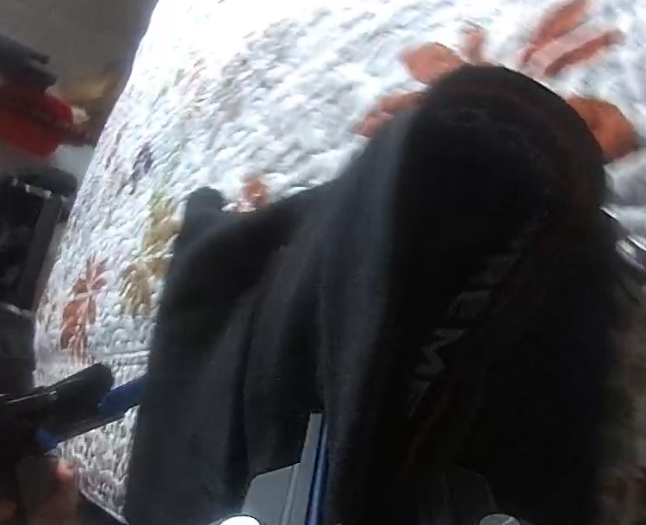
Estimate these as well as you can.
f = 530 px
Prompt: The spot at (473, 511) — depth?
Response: 3.1 inches

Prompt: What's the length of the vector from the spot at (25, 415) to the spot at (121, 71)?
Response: 110.4 inches

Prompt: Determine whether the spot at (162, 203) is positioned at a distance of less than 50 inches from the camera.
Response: yes

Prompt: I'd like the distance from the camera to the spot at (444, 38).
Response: 9.9 inches

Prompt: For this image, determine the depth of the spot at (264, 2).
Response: 21.8 inches

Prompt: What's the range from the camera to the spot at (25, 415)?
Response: 10.1 inches

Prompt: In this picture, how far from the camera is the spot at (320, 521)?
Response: 3.2 inches

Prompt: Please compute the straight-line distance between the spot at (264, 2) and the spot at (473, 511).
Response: 23.3 inches

